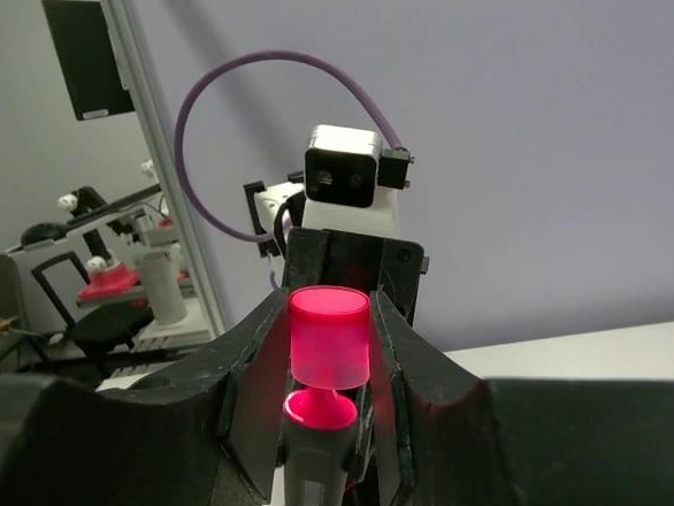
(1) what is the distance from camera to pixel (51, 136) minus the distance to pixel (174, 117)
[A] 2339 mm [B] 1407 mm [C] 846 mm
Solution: [B]
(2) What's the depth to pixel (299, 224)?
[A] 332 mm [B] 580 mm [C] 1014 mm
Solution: [A]
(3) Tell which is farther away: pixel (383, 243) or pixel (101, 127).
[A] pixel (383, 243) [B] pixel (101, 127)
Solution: [B]
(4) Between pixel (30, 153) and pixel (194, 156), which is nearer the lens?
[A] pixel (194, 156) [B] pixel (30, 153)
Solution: [A]
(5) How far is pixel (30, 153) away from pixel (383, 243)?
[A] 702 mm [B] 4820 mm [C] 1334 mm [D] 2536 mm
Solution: [D]
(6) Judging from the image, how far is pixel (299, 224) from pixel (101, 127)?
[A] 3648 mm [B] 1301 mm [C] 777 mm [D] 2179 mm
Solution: [D]
